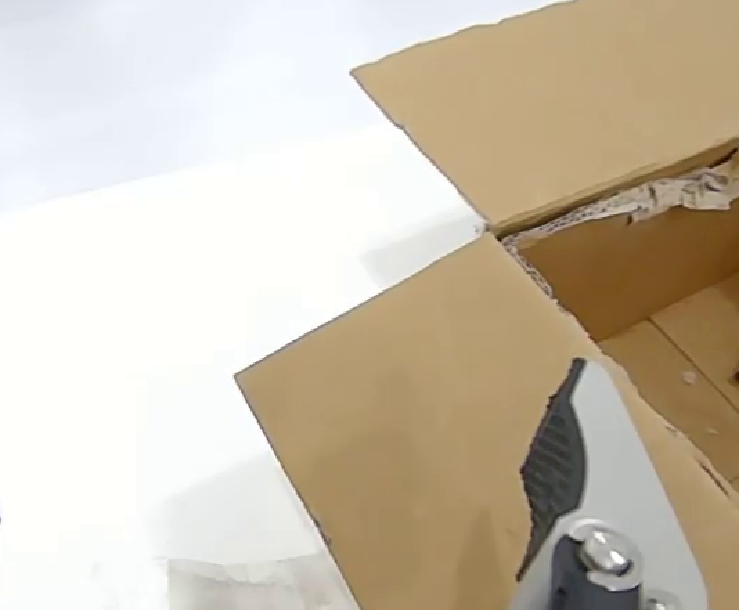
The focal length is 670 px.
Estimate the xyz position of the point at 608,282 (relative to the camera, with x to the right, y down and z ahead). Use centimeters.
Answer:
(12.6, -1.1, 38.8)

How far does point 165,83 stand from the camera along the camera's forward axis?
5.311ft

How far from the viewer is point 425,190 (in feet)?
1.753

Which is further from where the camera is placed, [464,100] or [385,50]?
[385,50]

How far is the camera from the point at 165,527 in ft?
1.135

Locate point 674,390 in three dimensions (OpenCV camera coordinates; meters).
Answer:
(0.187, 0.054, 0.451)

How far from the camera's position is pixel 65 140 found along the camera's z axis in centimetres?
145.7

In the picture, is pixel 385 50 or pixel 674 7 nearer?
pixel 674 7

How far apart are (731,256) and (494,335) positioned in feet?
0.894

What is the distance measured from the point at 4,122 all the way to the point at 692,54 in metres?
1.539

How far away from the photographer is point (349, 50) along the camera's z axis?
177.2cm

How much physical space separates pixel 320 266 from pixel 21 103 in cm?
141.2

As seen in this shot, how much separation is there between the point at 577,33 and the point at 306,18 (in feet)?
5.314

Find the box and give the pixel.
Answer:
(443, 457)

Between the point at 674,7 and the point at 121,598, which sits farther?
the point at 674,7

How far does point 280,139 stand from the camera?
153.6 cm

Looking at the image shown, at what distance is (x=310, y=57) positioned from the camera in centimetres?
173.5

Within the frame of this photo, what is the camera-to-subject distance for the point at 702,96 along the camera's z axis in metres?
0.360
